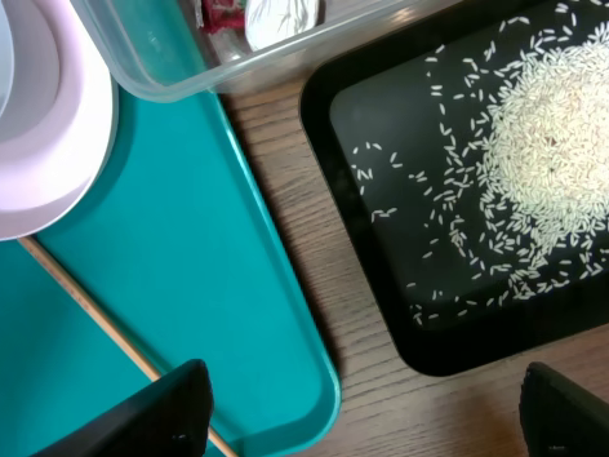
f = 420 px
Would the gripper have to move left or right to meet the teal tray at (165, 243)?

left

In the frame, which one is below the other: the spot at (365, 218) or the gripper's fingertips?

the gripper's fingertips

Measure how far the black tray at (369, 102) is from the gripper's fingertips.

19.0 centimetres

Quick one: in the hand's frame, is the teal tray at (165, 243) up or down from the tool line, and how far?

5.1 centimetres down

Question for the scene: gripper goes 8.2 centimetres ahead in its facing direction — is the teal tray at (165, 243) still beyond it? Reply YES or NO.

YES

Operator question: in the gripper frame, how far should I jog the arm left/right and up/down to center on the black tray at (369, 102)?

0.2 centimetres right, 3.7 centimetres up

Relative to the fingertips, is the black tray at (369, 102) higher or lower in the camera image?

higher

